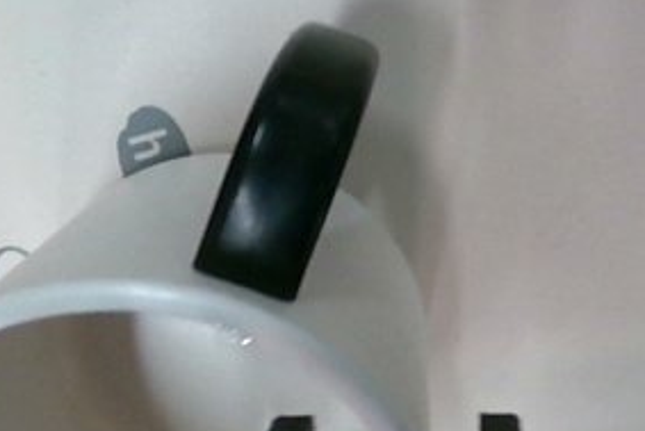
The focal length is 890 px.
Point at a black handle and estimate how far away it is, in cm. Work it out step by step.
Location: (295, 144)
Opposite edges: (240, 140), (341, 177)
Apparent span = √((341 − 240)² + (177 − 140)²) = 108 px
Real span ≈ 1.6 cm
Depth = focal length × real span / apparent span = 890 × 1.6 / 108 = 13.2 cm
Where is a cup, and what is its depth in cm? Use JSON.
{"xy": [96, 397], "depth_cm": 20.6}
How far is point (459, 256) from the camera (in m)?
0.208
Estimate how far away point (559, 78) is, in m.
0.199
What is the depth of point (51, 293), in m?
0.116
